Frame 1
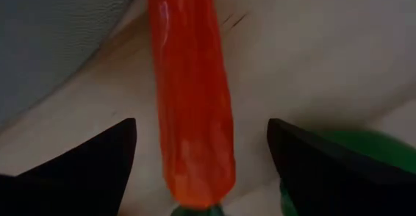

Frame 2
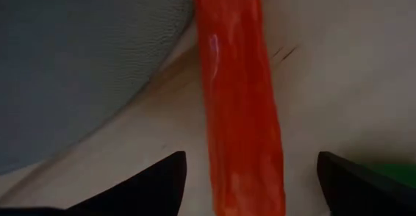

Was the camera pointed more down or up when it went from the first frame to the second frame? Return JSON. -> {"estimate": "up"}
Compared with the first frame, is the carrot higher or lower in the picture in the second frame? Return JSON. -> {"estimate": "lower"}
